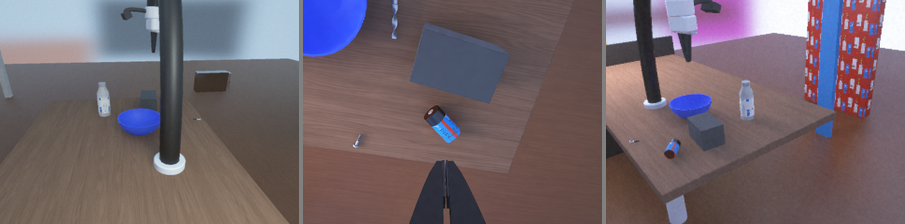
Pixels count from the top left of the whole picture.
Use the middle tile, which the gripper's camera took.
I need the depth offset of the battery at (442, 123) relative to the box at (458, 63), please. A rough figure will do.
Something like 3 inches.

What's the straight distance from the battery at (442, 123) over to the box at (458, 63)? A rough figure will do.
I get 5 inches.

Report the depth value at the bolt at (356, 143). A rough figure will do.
17 inches.

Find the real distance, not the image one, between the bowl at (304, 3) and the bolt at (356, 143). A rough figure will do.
9 inches or so.

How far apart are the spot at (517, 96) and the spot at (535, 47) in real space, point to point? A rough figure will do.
Around 3 inches.

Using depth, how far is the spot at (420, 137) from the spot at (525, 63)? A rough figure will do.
~9 inches

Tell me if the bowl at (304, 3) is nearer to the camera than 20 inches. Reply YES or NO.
YES

